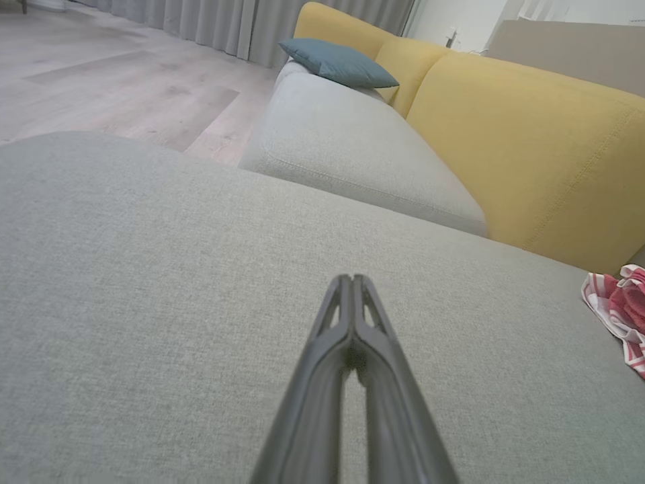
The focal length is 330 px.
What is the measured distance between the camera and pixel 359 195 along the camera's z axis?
664mm

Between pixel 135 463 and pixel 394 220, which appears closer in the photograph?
pixel 135 463

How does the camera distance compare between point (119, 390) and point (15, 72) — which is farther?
point (15, 72)

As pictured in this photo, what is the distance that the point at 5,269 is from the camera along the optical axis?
218 millimetres

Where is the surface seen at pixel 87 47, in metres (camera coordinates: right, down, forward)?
(-1.383, -1.146, 2.023)

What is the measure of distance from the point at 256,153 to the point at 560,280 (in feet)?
1.883

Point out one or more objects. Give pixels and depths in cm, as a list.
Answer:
- blue-grey pillow (336, 62): 160.5 cm

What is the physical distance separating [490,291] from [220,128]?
1.560 metres

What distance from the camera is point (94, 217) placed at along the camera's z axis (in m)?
0.282

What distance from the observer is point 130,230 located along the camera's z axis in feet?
0.913

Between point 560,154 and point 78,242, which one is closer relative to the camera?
point 78,242

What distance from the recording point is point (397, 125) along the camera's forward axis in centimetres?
116.5

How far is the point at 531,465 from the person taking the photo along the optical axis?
0.204 metres

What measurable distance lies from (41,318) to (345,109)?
0.984 meters

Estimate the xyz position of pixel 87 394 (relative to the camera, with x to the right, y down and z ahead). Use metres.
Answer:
(-0.121, 0.079, 0.172)

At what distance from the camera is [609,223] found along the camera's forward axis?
63.8 centimetres

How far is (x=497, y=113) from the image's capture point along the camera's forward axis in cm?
89.4

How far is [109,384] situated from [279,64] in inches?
150.63
